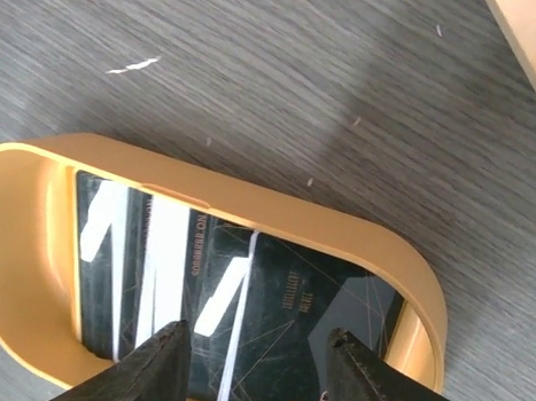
> Are my finger tips less than 50mm off from the black VIP card at (313,295)? Answer yes or no.
Yes
